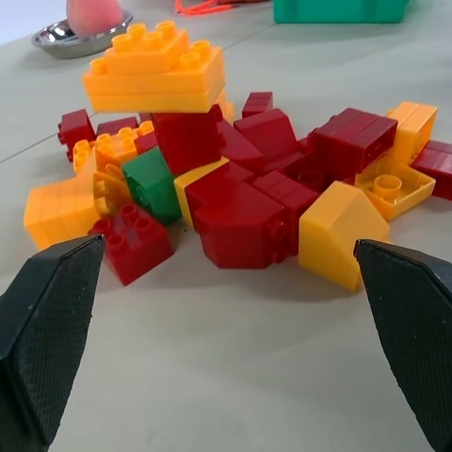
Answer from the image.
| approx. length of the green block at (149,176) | 4.2 cm |
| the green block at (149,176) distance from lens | 19.5 cm |
